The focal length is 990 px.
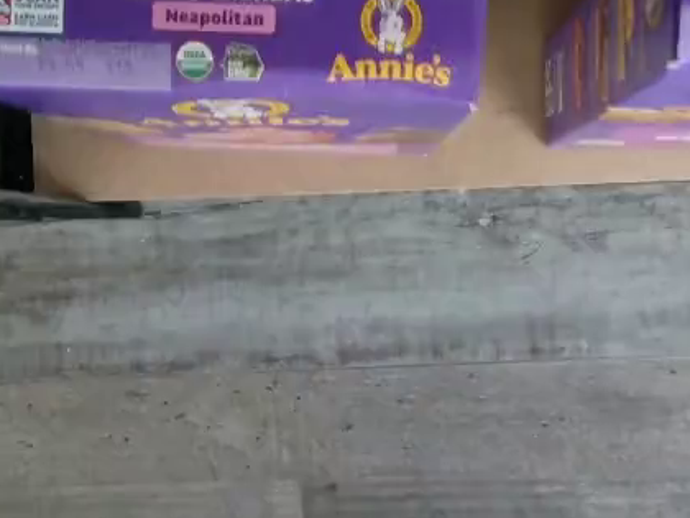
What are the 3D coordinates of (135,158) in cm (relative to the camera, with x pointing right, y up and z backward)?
(-9.7, 4.6, -45.6)

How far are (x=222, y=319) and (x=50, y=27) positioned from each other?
290 millimetres

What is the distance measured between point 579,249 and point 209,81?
312 millimetres

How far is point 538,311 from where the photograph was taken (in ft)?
1.708

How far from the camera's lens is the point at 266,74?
0.829ft

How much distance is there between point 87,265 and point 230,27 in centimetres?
30.7

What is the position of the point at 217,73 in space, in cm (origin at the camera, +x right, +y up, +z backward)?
(-3.3, 4.8, -25.3)

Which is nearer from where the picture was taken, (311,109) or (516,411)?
(311,109)

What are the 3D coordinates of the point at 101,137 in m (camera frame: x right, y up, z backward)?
(-0.113, 0.056, -0.456)

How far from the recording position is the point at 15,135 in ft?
1.458

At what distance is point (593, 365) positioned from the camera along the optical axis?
1.702 ft

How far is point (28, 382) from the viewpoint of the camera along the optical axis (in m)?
0.532

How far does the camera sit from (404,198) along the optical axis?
1.721 feet

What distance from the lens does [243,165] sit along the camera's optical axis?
0.454 m

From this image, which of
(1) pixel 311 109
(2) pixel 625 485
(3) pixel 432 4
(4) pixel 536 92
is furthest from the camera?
(2) pixel 625 485

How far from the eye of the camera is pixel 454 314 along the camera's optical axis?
0.523 meters

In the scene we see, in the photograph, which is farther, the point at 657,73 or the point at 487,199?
the point at 487,199

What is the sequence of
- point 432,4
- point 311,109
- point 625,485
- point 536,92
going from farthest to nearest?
point 625,485, point 536,92, point 311,109, point 432,4

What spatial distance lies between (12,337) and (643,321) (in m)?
0.334

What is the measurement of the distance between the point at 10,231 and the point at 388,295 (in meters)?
0.207

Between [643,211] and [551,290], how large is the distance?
0.062 meters

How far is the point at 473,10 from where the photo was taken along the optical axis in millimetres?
252

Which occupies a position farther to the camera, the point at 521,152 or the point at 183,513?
the point at 183,513
